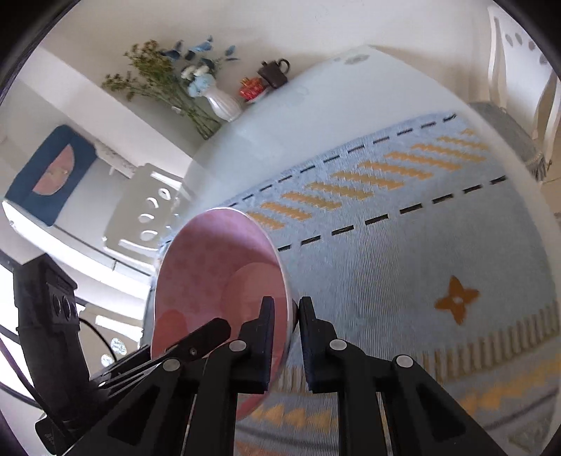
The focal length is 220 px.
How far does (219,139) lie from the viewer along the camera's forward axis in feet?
2.15

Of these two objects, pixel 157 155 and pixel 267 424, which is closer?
pixel 267 424

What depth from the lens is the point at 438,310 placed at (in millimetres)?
143

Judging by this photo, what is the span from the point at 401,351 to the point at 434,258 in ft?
0.29

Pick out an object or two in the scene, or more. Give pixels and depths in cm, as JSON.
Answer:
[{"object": "cloth", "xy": [421, 246], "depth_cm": 17.5}, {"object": "dark teapot", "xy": [275, 72], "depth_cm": 55.5}]

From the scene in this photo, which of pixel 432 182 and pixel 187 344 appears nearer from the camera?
pixel 187 344

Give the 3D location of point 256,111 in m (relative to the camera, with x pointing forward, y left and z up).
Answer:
(0.596, 0.087, 0.447)

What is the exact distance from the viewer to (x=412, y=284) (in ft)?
0.55

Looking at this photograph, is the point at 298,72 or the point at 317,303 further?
the point at 298,72

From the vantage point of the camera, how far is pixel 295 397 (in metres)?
0.18

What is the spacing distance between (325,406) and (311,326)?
0.445 feet

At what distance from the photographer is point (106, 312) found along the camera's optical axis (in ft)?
1.44

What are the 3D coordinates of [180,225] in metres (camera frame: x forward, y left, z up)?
(0.503, 0.261, 0.059)

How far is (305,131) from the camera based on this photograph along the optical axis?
14.49 inches

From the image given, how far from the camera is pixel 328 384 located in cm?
6.4

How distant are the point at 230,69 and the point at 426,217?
31.21 inches

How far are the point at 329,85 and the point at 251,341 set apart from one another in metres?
0.57

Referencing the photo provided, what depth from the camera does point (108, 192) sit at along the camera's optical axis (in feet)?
2.82
